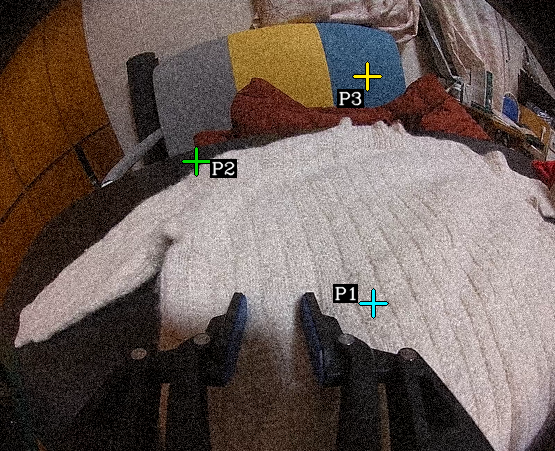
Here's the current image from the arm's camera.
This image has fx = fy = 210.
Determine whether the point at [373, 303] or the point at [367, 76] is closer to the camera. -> The point at [373, 303].
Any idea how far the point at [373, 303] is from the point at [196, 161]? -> 315 mm.
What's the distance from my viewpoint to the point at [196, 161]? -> 307 mm.
